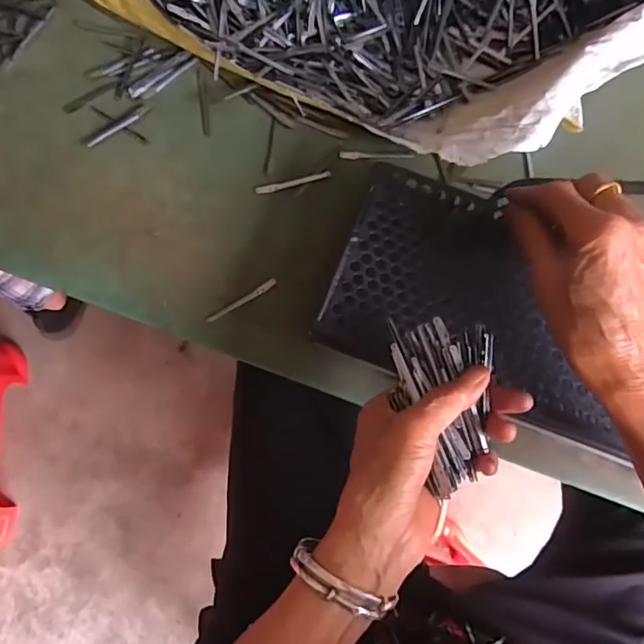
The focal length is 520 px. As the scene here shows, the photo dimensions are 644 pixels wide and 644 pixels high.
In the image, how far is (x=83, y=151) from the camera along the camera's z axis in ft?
1.572

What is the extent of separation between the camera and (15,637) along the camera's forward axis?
905mm

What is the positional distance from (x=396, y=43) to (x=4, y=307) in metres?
0.864

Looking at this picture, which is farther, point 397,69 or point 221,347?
point 397,69

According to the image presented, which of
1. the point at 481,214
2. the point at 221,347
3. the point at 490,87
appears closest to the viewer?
the point at 481,214

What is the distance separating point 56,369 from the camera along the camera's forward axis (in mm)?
1011

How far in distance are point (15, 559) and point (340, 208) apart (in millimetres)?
917

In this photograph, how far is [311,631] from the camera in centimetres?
27.2

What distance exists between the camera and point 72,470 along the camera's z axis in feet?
3.209

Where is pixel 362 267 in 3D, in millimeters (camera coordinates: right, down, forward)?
(30, -40, 391)

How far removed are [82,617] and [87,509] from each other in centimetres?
18.8

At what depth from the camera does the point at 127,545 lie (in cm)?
95.7

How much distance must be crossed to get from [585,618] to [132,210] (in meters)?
0.533

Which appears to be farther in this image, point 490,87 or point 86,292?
point 490,87

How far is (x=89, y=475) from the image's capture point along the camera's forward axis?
0.977 m

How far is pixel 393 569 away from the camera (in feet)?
0.908

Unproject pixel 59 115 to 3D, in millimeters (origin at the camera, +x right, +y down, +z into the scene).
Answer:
(-241, -189, 484)

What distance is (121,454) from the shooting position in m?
0.988

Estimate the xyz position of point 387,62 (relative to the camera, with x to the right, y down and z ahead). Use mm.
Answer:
(61, -242, 499)

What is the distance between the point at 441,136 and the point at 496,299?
167mm

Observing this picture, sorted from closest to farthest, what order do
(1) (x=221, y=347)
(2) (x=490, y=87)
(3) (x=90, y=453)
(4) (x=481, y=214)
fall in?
(4) (x=481, y=214) → (1) (x=221, y=347) → (2) (x=490, y=87) → (3) (x=90, y=453)

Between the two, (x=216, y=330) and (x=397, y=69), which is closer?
(x=216, y=330)

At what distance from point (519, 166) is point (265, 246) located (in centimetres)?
24.4
